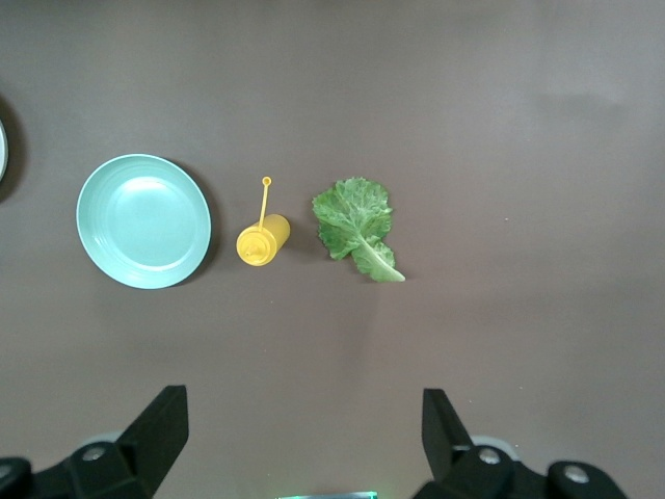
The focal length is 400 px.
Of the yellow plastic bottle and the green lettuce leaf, the yellow plastic bottle is taller.
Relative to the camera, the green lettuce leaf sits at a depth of 23.2 in.
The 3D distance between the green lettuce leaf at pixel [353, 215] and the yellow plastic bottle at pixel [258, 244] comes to 7.0 in.
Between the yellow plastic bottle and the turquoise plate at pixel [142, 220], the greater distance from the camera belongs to the turquoise plate.
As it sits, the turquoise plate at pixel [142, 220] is 0.9 in tall.
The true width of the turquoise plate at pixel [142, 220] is 7.7 in.
